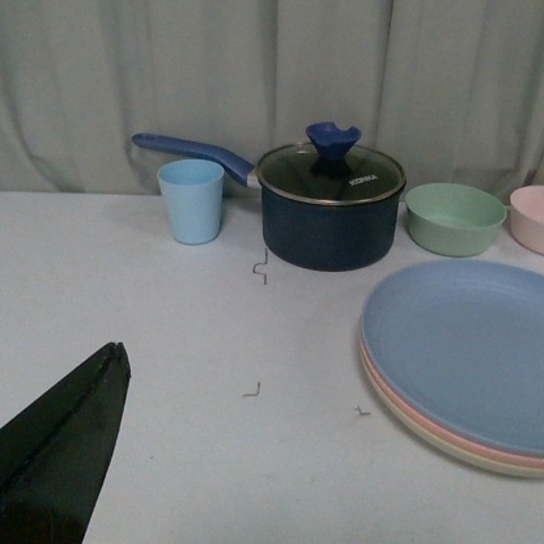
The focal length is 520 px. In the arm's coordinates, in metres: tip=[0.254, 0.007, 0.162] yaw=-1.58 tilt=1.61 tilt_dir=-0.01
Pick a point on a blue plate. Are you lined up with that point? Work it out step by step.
Blue plate: pixel (464, 335)
Where the gripper would land if it went straight down: below the picture
Gap right in the picture: about 0.165 m
Gap up in the picture: about 0.299 m
Picture right, in the arm's axes = (cos(yaw), sin(yaw)) = (cos(-1.58), sin(-1.58)) = (-0.009, -1.000)
Picture up, in the arm's axes = (-sin(yaw), cos(yaw)) = (1.000, -0.009)
Move = gap right * picture right + gap up * picture up = 0.165 * (-0.009, -1.000) + 0.299 * (1.000, -0.009) = (0.298, -0.168) m
Target = tip + move = (0.254, 0.007) + (0.298, -0.168) = (0.552, -0.161) m
Distance to move = sqrt(0.298^2 + (-0.168)^2) = 0.342 m
Lined up (within 0.02 m)? 0.342 >= 0.02, so no
